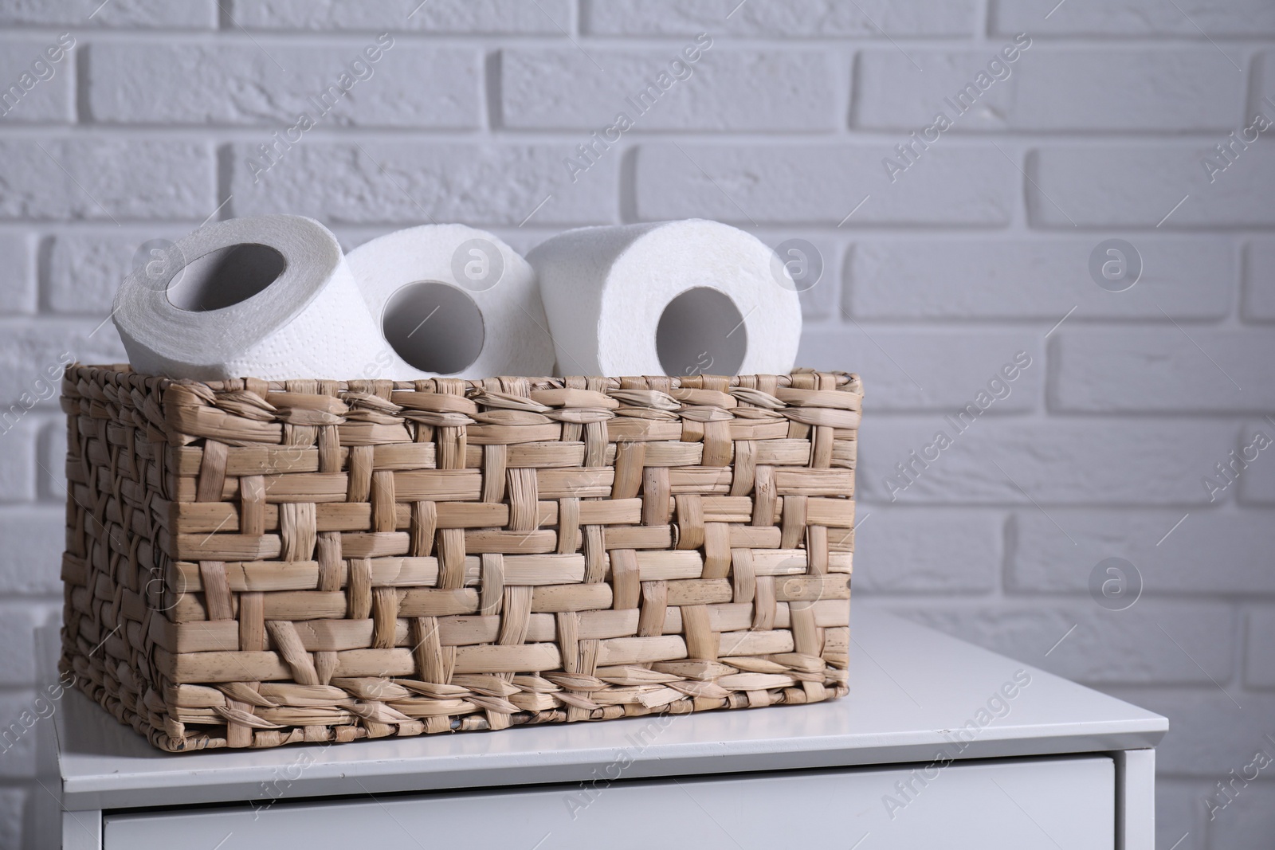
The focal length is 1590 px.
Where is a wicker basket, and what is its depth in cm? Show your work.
Location: (450, 550)
Opposite edges: (68, 562), (852, 537)
Apparent size = sqrt((852 - 68)**2 + (562 - 537)**2) = 784 px
Real size ~ 32.6 cm
Depth = focal length * real size / apparent size = 1590 * 32.6 / 784 = 66.1 cm
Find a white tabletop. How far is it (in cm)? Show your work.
Location: (828, 733)
Opposite edges: (63, 779), (1157, 718)
Apparent size = sqrt((1157 - 63)**2 + (779 - 718)**2) = 1096 px
Real size ~ 45.9 cm
Depth = focal length * real size / apparent size = 1590 * 45.9 / 1096 = 66.6 cm
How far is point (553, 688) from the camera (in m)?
0.670
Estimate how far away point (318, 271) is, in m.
0.658
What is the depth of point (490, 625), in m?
0.658
